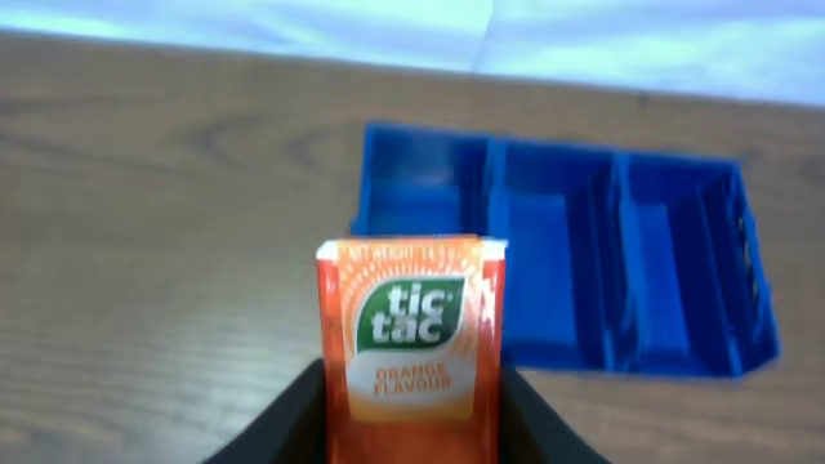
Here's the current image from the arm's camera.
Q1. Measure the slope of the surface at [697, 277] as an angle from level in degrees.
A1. 83°

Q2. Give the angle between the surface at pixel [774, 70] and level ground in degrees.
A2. 89°

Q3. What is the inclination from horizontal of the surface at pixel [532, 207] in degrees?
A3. 2°

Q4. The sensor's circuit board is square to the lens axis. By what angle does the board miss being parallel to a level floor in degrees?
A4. 20°

